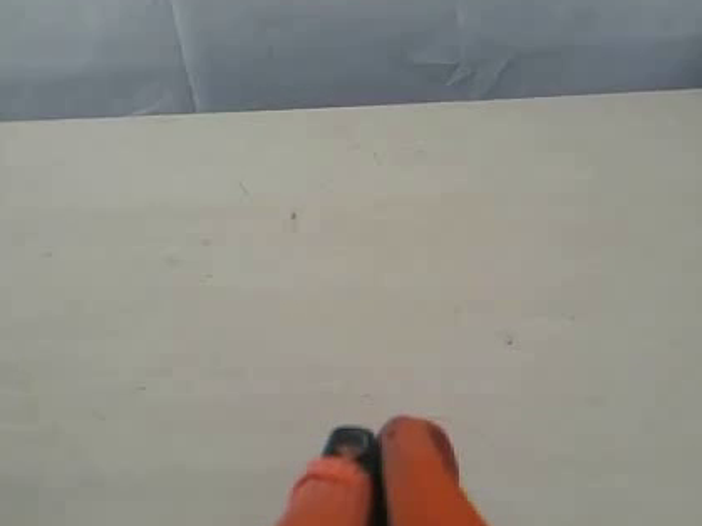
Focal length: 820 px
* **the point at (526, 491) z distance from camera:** 13.2 in
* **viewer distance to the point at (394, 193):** 21.9 in
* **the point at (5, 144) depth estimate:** 26.4 in
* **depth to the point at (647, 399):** 14.8 in
